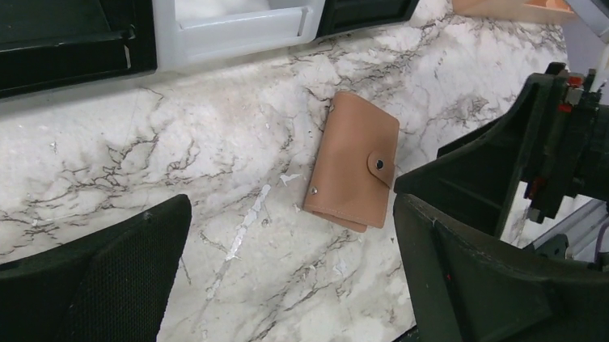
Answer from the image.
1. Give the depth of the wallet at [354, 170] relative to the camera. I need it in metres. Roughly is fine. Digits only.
0.29
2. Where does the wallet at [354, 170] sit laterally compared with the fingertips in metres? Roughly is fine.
right: 0.05
